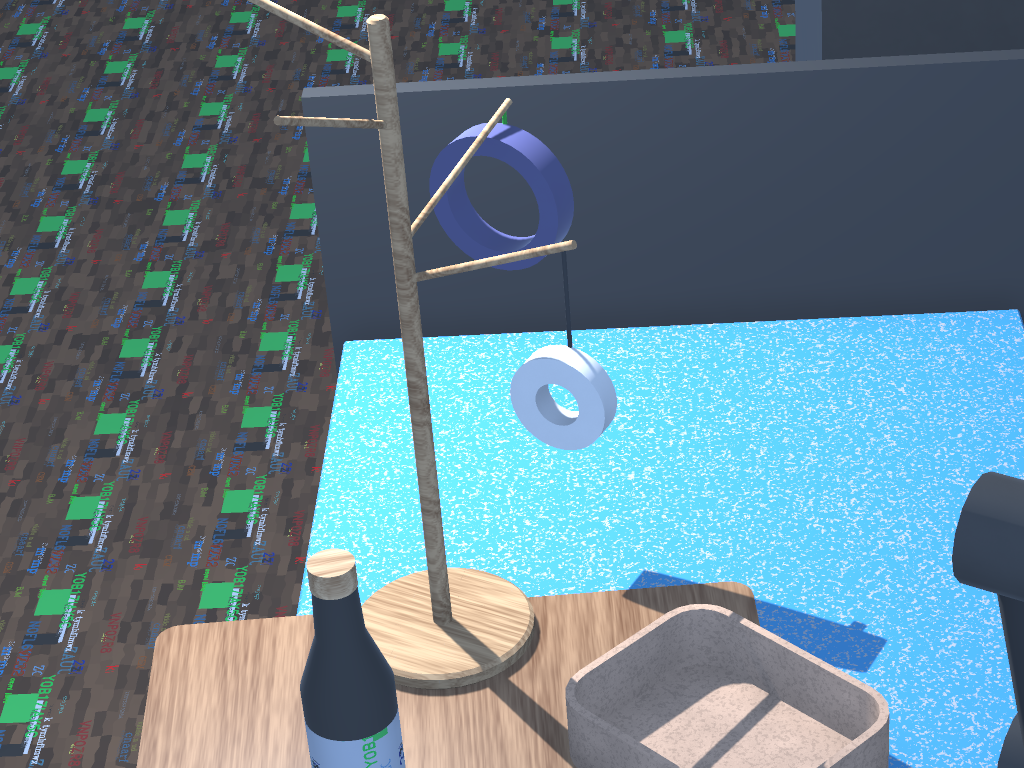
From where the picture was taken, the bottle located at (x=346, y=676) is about 5 ft away.
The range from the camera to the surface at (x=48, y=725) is 10 ft.
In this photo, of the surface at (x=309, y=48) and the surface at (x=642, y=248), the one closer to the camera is the surface at (x=642, y=248).
